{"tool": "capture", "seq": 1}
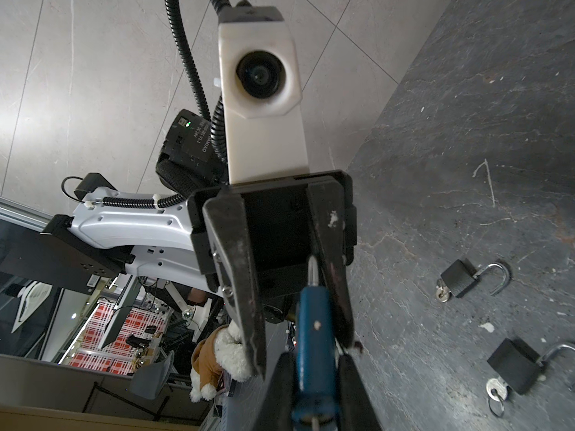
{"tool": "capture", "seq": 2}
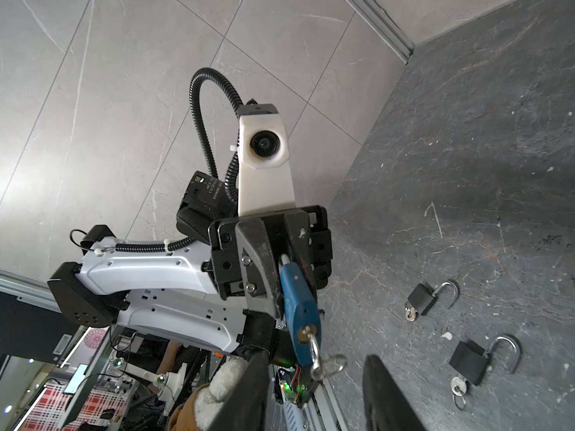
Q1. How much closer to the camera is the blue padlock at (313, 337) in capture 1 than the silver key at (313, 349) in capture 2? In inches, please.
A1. 1.8 inches

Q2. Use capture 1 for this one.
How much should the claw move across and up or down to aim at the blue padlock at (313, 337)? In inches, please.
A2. right by 0.0 inches; up by 0.8 inches

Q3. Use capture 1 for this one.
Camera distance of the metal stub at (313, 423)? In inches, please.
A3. 2.6 inches

